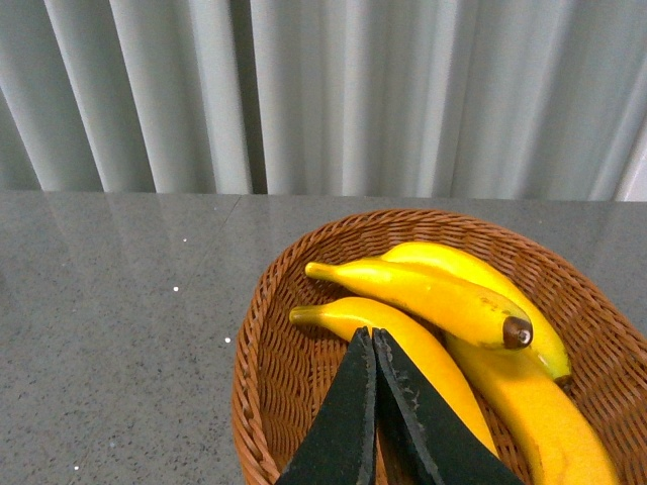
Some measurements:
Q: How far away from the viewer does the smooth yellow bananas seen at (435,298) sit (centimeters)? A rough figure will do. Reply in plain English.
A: From the lens, the smooth yellow bananas seen at (435,298) is about 27cm away.
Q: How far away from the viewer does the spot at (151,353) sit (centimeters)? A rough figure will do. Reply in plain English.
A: From the lens, the spot at (151,353) is about 34cm away.
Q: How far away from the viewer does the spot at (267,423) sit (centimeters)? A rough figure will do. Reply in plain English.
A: From the lens, the spot at (267,423) is about 22cm away.
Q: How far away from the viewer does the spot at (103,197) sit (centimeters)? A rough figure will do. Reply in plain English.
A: From the lens, the spot at (103,197) is about 62cm away.
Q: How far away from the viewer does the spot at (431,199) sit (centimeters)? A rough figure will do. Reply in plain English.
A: From the lens, the spot at (431,199) is about 61cm away.
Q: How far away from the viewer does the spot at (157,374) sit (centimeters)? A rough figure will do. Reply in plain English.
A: From the lens, the spot at (157,374) is about 32cm away.
